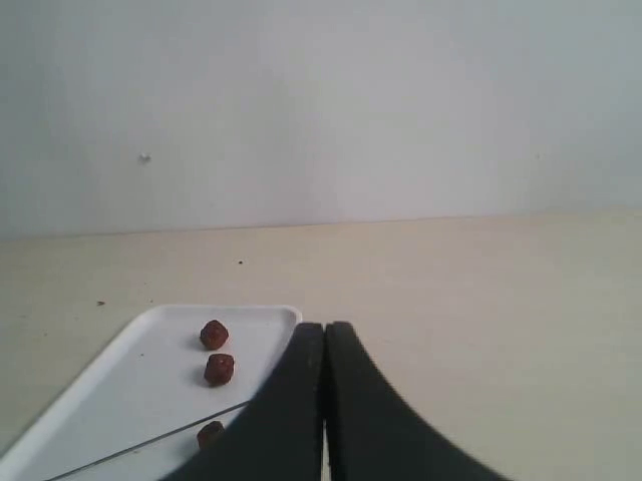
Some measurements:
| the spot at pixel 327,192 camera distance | 697 mm |
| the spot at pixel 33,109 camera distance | 710 mm |
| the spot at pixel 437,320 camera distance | 472 mm |
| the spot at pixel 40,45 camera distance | 663 mm |
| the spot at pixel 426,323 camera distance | 469 mm |
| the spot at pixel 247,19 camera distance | 605 mm |
